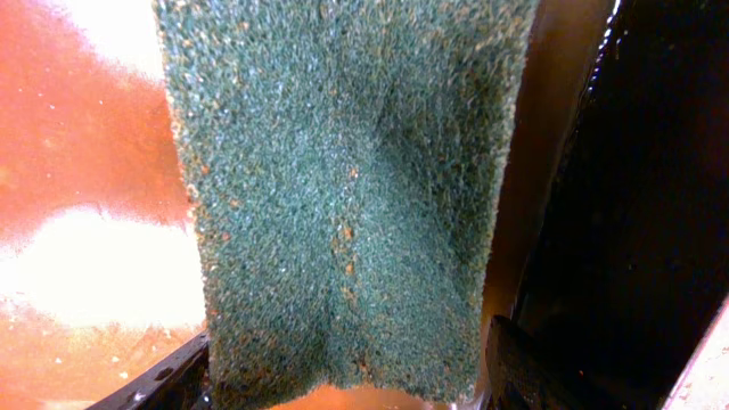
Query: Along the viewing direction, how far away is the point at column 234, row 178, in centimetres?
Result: 6.6 centimetres.
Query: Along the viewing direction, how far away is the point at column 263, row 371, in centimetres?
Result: 7.9 centimetres.
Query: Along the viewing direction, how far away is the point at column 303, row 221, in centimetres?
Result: 7.4 centimetres.
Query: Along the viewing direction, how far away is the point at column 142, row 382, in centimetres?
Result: 6.2 centimetres.
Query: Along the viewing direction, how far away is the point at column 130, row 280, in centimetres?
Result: 9.1 centimetres.
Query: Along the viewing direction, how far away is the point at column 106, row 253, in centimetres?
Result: 8.8 centimetres.
